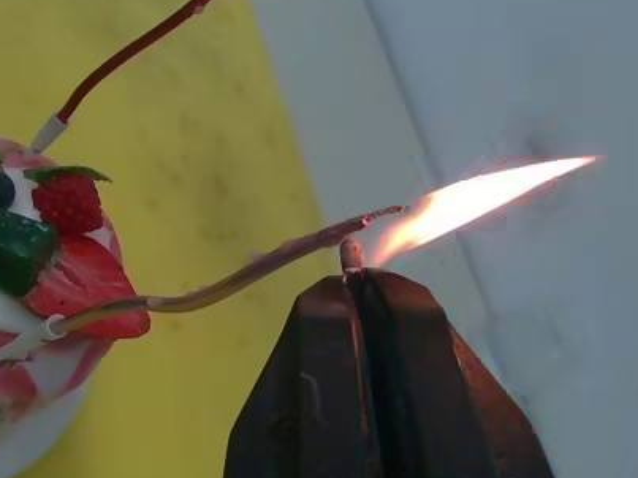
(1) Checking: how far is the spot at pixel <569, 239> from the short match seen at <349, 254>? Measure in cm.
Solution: 54.3 cm
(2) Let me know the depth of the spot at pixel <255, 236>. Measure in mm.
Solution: 372 mm
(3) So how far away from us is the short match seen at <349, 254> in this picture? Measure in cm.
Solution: 11.0 cm
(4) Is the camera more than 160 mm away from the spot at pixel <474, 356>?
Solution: No
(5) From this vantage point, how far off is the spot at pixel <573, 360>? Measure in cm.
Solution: 59.0 cm
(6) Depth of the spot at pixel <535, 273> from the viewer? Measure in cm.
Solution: 61.4 cm
